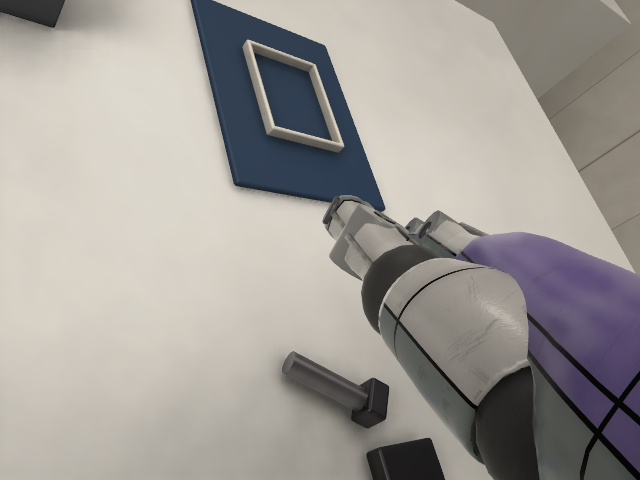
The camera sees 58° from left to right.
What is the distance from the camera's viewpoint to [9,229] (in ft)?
0.76

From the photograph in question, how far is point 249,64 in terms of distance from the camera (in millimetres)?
380

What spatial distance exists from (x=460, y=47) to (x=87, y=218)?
1.774 ft

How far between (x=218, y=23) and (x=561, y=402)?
1.220 feet

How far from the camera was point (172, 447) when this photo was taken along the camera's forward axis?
22.6 centimetres

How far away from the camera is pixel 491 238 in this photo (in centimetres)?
12.8

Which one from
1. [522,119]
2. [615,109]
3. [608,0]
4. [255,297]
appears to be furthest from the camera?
[615,109]

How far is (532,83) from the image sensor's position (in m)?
1.55

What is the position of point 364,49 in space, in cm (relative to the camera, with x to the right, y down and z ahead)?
(4.0, -17.1, 51.6)

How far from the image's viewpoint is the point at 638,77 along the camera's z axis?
7.764 ft

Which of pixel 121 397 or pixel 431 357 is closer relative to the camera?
pixel 431 357

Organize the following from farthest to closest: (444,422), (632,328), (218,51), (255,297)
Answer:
(218,51), (255,297), (444,422), (632,328)

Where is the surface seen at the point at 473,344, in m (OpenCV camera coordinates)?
(0.025, 0.017, 0.092)

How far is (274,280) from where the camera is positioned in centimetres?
30.4

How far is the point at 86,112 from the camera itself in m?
0.29

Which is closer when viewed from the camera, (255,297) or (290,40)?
(255,297)

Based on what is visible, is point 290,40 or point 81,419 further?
point 290,40

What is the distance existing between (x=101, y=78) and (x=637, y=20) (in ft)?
8.75

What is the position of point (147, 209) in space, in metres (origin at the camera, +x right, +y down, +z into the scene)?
(-0.084, -0.015, 0.279)

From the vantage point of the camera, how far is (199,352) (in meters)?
0.26

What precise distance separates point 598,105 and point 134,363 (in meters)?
2.67

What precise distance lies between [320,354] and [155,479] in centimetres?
10.7
